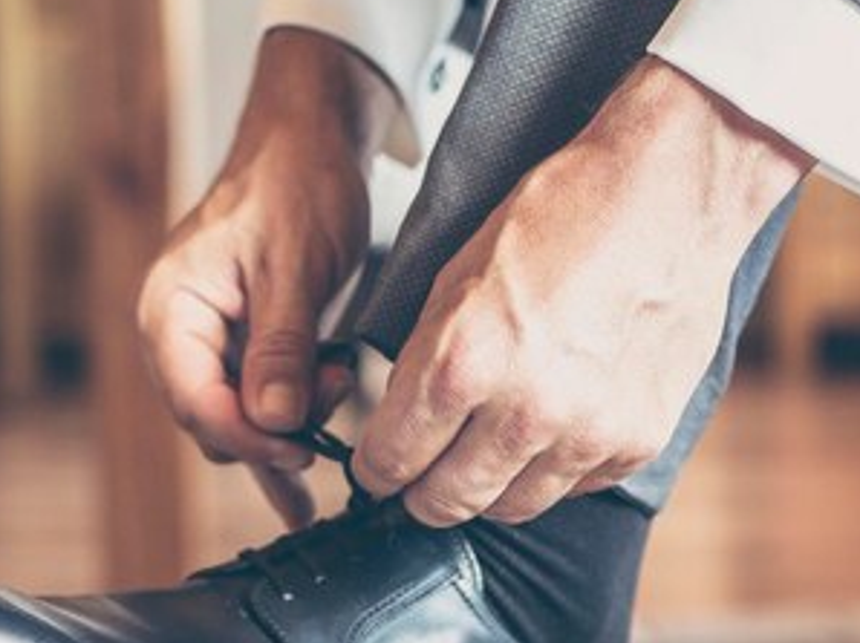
the dark sock z distance from camera (centimetres)	115
